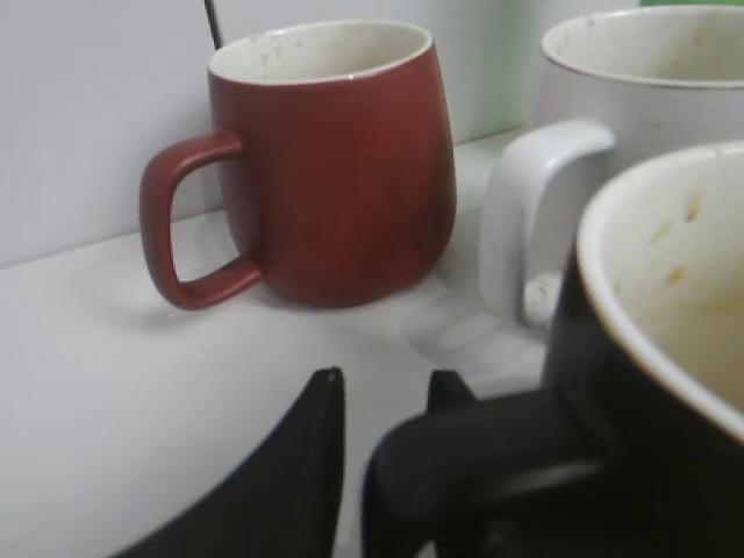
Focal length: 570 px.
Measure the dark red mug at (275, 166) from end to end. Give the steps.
True span ~ 10.3 cm
Opposite edges: (145, 172), (452, 158)
Span in the image = sqrt((452 - 145)**2 + (172 - 158)**2) = 307 px
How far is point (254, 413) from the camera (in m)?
0.173
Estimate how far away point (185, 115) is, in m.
0.263
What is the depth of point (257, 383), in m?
0.183
